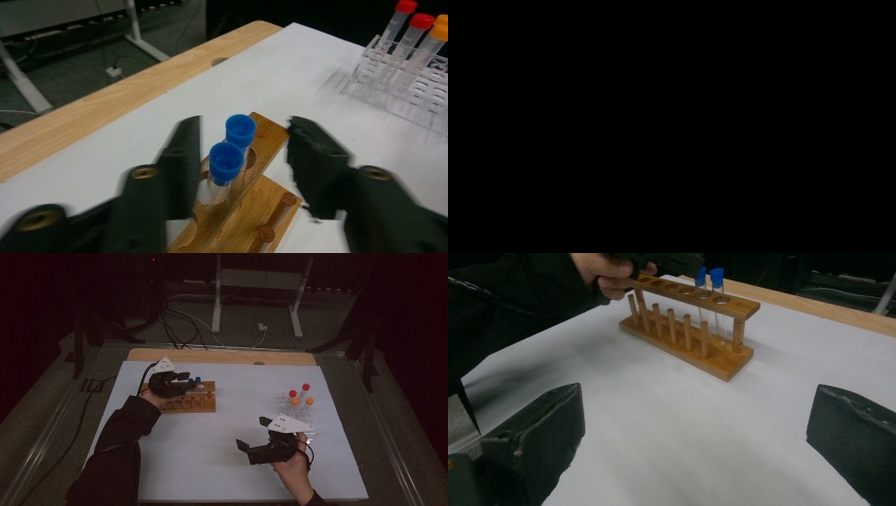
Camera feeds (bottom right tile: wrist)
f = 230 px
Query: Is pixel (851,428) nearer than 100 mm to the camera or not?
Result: Yes
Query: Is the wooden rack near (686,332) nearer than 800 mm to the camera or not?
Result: Yes
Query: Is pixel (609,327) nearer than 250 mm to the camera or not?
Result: No
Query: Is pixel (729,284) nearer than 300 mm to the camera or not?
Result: No
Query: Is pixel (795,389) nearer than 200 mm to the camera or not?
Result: No
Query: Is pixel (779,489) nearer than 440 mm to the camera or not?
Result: Yes
